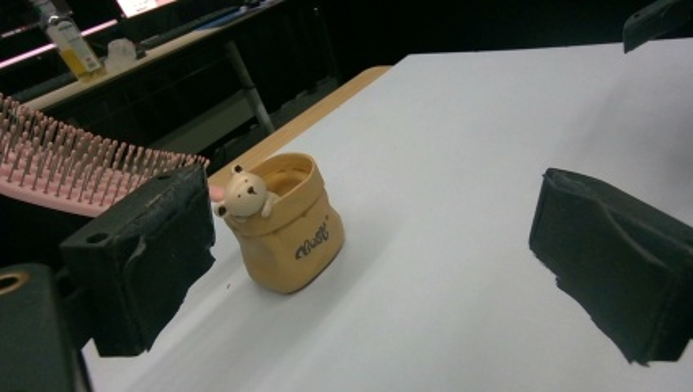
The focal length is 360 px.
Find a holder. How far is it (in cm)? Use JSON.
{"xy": [288, 227], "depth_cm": 24.1}
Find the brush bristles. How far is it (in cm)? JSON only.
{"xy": [74, 167], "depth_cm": 19.6}
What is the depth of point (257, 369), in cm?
22.6
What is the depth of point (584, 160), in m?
0.29
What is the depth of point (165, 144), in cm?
161.2
